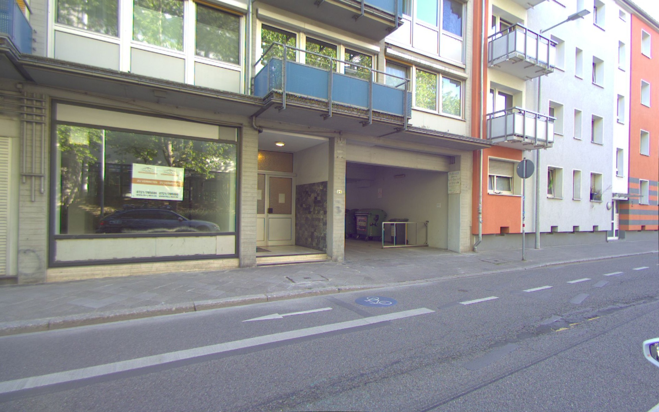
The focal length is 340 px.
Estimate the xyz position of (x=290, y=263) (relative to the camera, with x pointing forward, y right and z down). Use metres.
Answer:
(8.56, -1.05, 1.34)

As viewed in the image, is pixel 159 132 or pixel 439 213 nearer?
pixel 159 132

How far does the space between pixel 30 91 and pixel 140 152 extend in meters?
6.76

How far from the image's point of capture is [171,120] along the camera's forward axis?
24.3ft

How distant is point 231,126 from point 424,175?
8355mm

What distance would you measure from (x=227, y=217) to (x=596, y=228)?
60.9 feet

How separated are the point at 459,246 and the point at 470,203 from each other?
1597mm

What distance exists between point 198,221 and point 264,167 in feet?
12.8

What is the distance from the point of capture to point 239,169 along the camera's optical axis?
814 centimetres

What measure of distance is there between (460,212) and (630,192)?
12.4 meters

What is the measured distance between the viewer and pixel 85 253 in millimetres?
6745

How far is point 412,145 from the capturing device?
1096cm

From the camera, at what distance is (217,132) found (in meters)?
7.95

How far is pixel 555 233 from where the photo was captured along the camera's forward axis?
15.5 m

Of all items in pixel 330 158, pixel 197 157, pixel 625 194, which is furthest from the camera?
pixel 625 194

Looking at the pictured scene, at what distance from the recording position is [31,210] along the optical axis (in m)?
6.19

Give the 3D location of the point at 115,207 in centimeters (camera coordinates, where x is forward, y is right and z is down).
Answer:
(1868, -1196, -3)

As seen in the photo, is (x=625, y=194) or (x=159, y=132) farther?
(x=625, y=194)

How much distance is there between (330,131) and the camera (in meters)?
9.44

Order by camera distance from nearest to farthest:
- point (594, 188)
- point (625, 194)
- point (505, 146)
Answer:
point (505, 146)
point (594, 188)
point (625, 194)

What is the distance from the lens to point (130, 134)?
7.48 m

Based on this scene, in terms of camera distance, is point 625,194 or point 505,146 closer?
point 505,146

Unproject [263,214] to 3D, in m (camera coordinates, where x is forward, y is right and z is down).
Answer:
(11.01, -2.25, 0.19)
